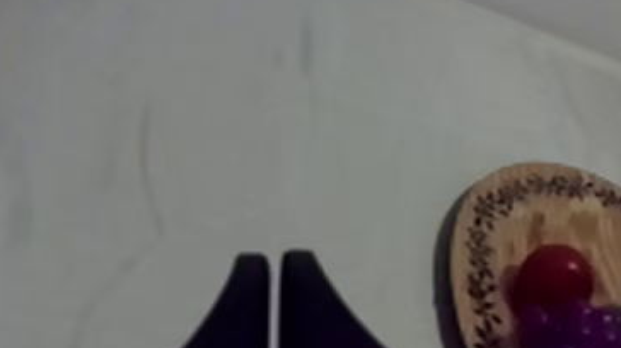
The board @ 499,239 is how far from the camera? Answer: Approx. 42.0 centimetres
